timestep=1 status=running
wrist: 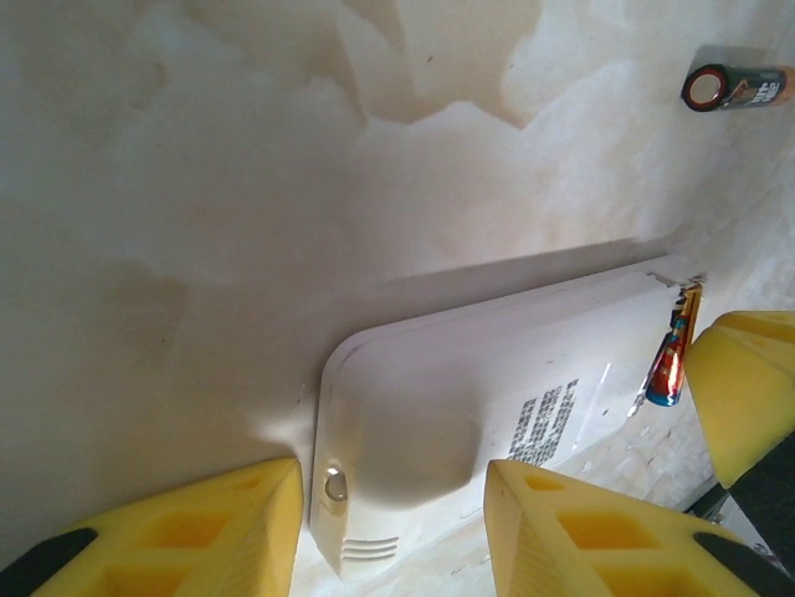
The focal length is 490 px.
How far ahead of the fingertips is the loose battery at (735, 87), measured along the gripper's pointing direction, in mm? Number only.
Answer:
51
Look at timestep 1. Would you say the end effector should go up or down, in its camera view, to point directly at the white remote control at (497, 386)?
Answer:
up
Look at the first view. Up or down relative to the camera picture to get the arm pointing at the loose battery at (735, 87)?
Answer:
up
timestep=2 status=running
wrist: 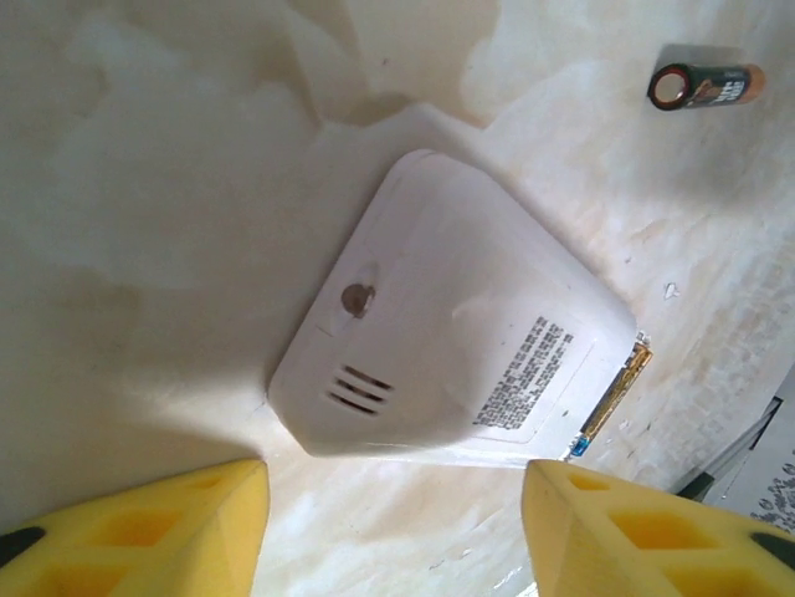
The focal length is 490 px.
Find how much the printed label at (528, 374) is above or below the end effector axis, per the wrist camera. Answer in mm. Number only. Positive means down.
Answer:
-13
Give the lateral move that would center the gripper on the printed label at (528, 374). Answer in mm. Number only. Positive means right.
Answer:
28
